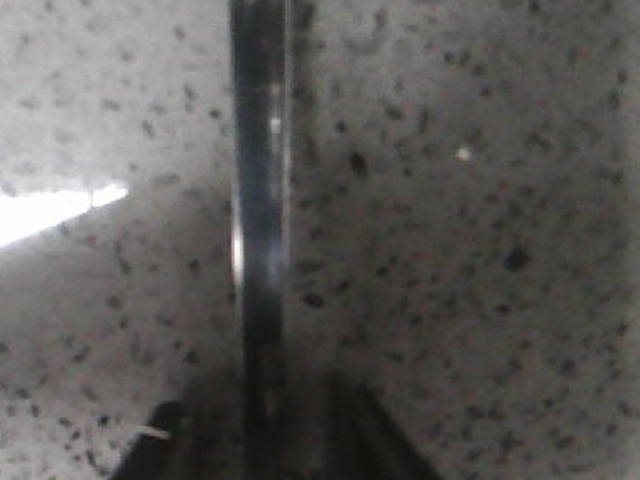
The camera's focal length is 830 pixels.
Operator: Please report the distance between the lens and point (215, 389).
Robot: I'd estimate 12.4 centimeters.
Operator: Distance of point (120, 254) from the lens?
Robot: Depth: 11.7 centimeters.
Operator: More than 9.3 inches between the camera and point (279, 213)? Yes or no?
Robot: no
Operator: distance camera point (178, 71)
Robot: The depth is 11.1 centimeters.
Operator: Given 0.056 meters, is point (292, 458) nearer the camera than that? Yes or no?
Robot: no
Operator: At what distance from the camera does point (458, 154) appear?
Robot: Around 11.8 centimeters.
